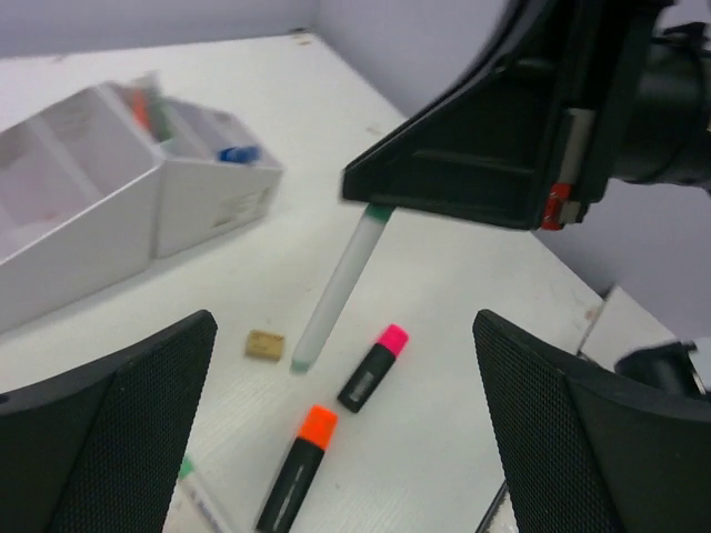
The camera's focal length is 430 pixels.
**What depth would a depth sensor at the camera report for the small tan eraser? No need to be exact. Tell me briefly.**
Somewhere near 399 millimeters.

**Could you tell me the width of the pink-ended highlighter at (376, 363)? No need to be exact. Tell me briefly.**
About 27 millimeters, judging by the image.

**How wide is the small tan eraser, so I know how far to open the claw? No need to be exact. Tell me briefly.**
33 millimeters wide.

**The small tan eraser at (264, 344) and the orange-ended highlighter at (294, 478): distance? No need to be exact. Tell me briefly.**
roughly 118 millimeters

